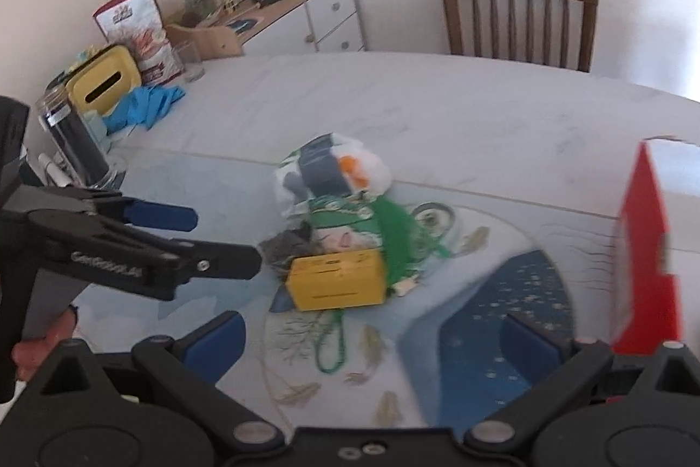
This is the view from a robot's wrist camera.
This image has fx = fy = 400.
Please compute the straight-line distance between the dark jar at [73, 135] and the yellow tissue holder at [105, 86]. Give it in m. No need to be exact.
approx 0.28 m

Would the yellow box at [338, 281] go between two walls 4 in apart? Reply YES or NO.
YES

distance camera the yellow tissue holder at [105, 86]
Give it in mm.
It's 667 mm away.

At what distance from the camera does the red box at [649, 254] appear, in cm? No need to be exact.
Estimated at 21 cm.

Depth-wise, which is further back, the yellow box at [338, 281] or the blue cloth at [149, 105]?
It's the blue cloth.

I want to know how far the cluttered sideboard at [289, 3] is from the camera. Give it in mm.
The cluttered sideboard at [289, 3] sits about 972 mm away.

